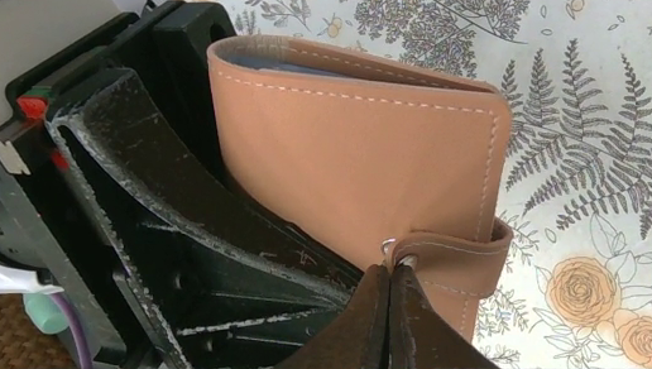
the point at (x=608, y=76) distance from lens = 27.9 centimetres
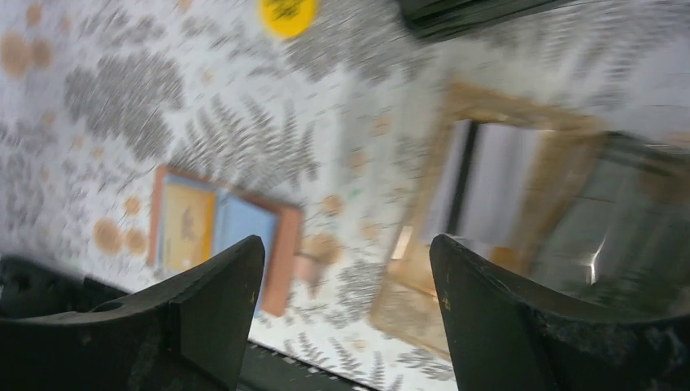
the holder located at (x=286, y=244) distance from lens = 31.6 centimetres
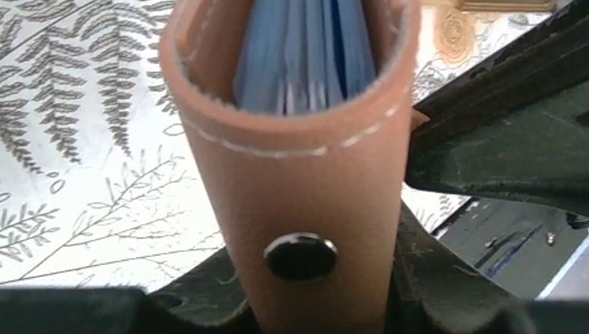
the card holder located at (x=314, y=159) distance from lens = 4.6 centimetres
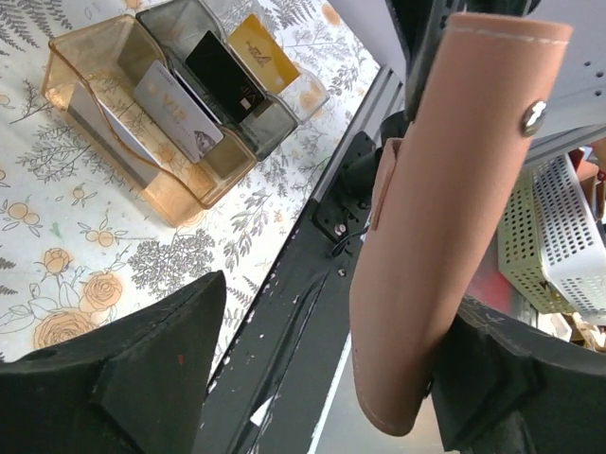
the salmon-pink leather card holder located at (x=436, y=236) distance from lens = 8.6 centimetres
